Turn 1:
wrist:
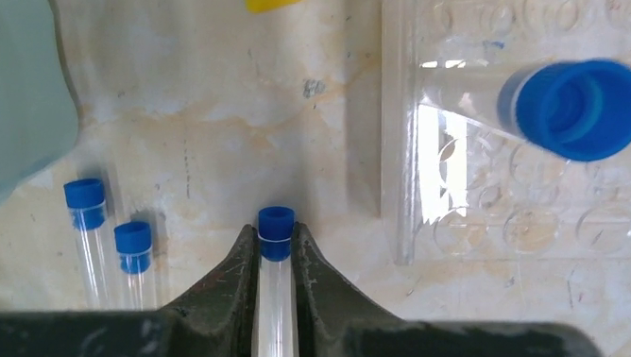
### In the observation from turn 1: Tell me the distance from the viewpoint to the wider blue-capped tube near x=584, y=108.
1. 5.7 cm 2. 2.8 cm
1

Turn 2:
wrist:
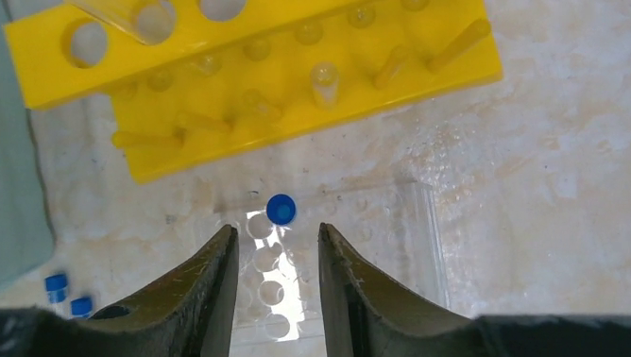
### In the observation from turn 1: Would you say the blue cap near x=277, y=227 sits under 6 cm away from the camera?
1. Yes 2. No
2

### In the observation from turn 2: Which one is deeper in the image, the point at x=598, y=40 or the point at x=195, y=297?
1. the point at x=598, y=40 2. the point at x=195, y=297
1

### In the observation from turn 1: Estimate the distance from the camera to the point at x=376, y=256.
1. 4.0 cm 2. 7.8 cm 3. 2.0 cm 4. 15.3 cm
4

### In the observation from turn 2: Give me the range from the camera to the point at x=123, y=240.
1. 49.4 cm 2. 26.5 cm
2

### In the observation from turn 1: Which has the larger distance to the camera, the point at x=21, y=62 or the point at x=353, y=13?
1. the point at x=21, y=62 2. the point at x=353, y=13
2

